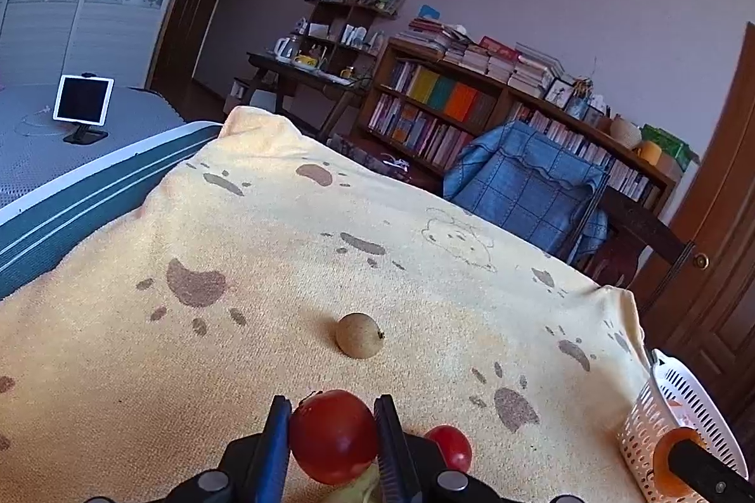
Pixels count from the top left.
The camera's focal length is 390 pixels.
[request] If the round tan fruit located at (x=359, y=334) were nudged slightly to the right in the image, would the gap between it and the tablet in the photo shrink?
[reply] no
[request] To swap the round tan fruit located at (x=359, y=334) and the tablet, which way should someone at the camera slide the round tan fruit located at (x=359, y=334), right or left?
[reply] left
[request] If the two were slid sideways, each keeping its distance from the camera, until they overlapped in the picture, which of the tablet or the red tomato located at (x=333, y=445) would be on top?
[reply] the red tomato
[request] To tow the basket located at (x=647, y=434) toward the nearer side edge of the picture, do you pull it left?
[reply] no
